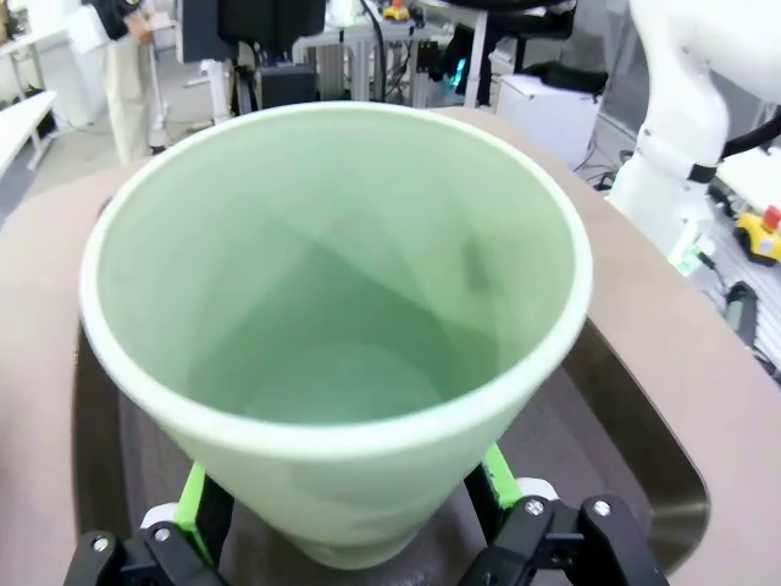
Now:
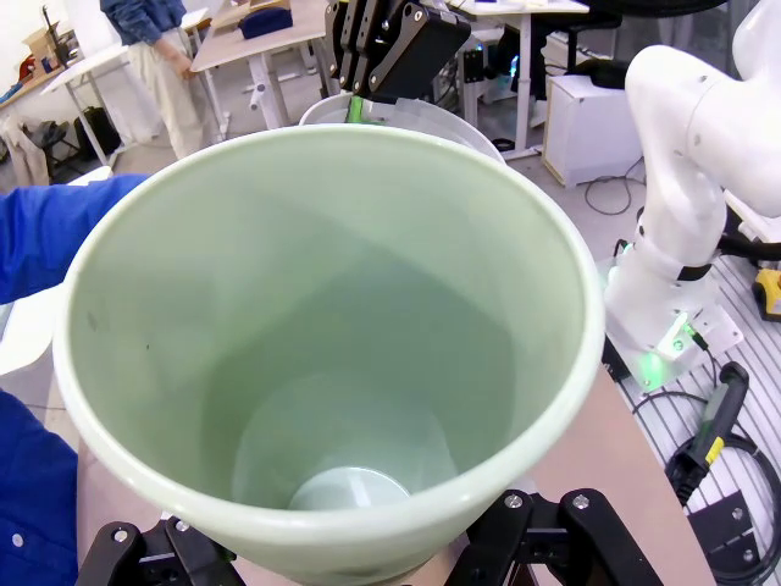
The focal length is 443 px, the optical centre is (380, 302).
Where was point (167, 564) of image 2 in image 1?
on the gripper
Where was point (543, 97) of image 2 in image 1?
[486, 102]
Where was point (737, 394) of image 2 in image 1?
[751, 311]
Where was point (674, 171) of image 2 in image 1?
[680, 68]
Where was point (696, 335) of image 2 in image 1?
[701, 254]
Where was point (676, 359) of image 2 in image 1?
[686, 278]
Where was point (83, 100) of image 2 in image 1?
[25, 77]
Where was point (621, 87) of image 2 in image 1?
[571, 88]
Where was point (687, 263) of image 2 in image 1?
[697, 160]
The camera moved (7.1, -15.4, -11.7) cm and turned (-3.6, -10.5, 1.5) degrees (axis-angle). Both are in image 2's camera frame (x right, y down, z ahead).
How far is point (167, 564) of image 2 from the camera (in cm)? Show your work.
Match in image 1: it moves with the camera, so can't triangulate
Depth ~ 8.2 cm
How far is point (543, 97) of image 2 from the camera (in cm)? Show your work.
Match in image 1: (486, 102)
Lens distortion: too large to triangulate
Depth ~ 232.6 cm
